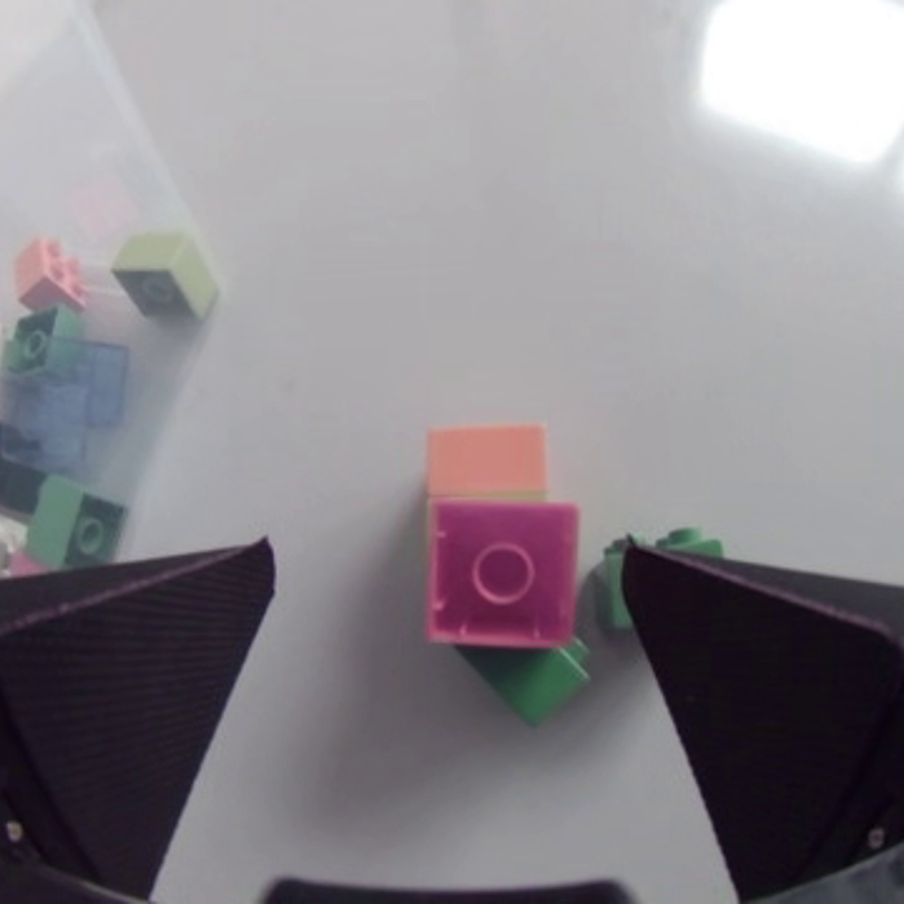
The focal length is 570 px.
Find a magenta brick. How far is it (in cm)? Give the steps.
Position in the image: (500, 541)
Edges: (430, 570), (573, 576)
Span in pixels = √((573 − 430)² + (576 − 570)²) = 143 px
True span ≈ 3.1 cm
Depth = focal length × true span ÷ span in pixels = 570 × 3.1 ÷ 143 = 12.4 cm
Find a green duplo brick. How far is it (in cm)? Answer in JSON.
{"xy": [533, 676], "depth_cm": 12.5}
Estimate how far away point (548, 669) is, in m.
0.12
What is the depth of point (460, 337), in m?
0.20
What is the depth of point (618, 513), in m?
0.17
